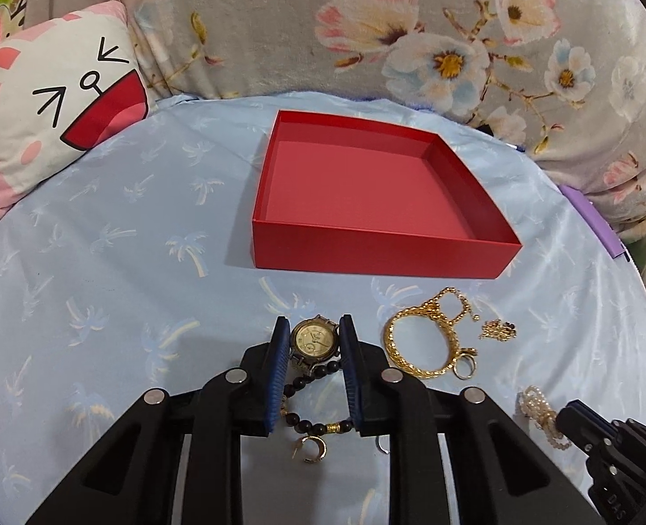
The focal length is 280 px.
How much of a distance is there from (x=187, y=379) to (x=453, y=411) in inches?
5.83

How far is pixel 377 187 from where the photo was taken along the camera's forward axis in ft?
1.038

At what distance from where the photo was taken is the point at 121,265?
18.9cm

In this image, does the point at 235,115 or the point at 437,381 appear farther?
the point at 235,115

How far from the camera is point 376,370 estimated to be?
8.4cm

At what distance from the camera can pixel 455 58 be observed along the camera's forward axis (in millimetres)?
370

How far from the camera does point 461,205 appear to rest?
1.023ft

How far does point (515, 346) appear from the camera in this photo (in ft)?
0.633

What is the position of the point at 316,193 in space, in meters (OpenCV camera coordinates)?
(-0.007, -0.074, 0.288)

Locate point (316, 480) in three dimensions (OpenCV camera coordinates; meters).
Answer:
(-0.002, 0.122, 0.119)

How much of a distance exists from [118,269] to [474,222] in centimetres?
36.8

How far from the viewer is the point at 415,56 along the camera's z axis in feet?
1.263

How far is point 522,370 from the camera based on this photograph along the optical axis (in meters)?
0.177

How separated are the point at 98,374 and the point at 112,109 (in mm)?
414

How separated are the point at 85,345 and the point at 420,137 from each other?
0.465 m

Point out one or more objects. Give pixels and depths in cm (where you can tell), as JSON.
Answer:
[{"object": "open red box", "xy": [375, 195], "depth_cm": 30.5}, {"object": "black bead bracelet", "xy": [313, 422]}, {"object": "floral grey blanket", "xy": [402, 29], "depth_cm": 34.0}, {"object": "gold watch", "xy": [314, 341], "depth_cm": 12.0}, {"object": "cat-face pillow", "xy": [54, 96]}]

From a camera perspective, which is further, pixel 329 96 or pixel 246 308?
pixel 329 96

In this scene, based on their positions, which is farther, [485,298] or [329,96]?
[329,96]
